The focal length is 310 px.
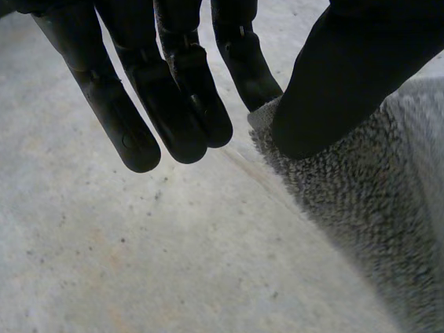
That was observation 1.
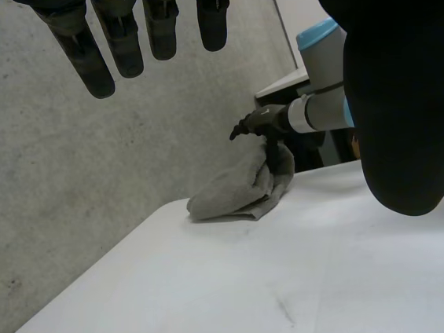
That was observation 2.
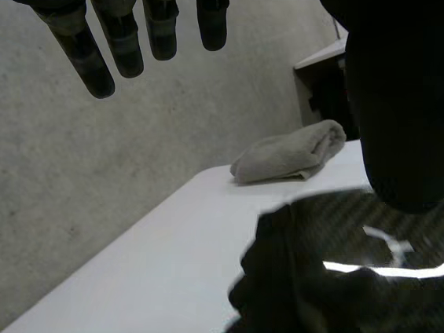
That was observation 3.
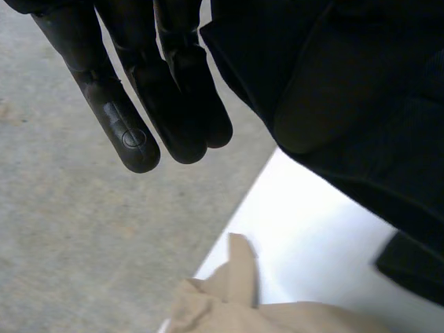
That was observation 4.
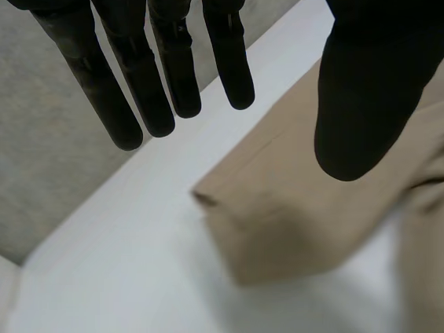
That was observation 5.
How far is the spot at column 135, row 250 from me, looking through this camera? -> 40.1 cm
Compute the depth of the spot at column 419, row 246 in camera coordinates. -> 20.2 cm
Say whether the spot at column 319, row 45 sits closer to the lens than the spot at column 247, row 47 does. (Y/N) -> Y
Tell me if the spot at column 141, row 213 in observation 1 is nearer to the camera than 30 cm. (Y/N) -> N
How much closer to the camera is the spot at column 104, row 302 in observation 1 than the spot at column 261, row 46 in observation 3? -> 90.4 cm
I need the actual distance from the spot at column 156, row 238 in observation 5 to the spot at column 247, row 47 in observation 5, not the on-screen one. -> 54.8 cm
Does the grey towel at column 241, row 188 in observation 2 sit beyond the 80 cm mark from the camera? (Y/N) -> N
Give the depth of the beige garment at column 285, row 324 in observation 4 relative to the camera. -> 22.3 cm
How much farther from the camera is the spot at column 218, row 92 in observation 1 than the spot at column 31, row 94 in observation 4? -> 26.4 cm
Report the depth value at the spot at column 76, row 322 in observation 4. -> 51.4 cm
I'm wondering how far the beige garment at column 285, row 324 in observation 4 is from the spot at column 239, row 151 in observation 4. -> 36.8 cm
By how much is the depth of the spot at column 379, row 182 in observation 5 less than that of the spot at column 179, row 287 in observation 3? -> 18.5 cm
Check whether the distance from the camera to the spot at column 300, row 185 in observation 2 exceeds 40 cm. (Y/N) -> Y
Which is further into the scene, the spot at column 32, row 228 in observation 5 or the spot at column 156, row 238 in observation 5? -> the spot at column 32, row 228 in observation 5
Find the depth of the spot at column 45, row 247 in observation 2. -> 62.9 cm
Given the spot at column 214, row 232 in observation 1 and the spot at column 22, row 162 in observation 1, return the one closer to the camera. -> the spot at column 214, row 232 in observation 1
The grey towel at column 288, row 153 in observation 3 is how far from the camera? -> 60.1 cm
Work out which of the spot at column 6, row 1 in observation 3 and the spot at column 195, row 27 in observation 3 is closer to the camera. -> the spot at column 6, row 1 in observation 3
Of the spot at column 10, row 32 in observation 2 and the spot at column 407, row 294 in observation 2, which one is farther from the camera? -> the spot at column 10, row 32 in observation 2
